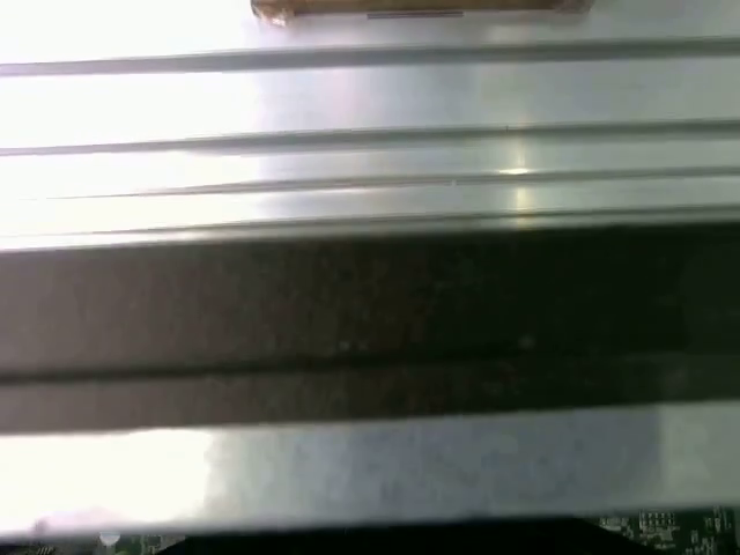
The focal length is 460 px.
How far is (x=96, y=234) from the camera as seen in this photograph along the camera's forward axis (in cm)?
20.3

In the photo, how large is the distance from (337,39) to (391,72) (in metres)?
0.029

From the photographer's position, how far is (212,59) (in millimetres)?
208

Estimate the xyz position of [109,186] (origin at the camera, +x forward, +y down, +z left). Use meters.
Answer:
(0.205, -0.043, 0.116)

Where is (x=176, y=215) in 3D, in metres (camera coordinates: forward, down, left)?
(0.204, -0.030, 0.085)

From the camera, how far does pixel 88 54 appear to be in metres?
0.207

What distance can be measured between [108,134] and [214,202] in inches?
2.26

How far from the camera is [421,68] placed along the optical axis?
208mm

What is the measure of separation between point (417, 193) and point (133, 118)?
133mm

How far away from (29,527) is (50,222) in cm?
12.5

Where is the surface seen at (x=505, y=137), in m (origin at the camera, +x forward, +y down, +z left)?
(0.208, -0.066, -0.063)

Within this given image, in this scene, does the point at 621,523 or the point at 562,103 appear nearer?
the point at 621,523

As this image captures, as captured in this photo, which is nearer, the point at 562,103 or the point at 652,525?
the point at 652,525

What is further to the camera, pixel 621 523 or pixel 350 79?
pixel 350 79

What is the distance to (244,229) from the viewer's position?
20.4cm

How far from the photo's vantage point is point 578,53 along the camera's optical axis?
0.685 ft

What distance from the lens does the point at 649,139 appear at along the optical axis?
207mm

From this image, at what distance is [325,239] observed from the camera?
0.668 feet

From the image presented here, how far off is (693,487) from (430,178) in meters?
0.164

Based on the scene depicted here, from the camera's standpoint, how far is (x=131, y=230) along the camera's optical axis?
203 millimetres

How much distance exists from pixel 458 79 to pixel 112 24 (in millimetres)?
160
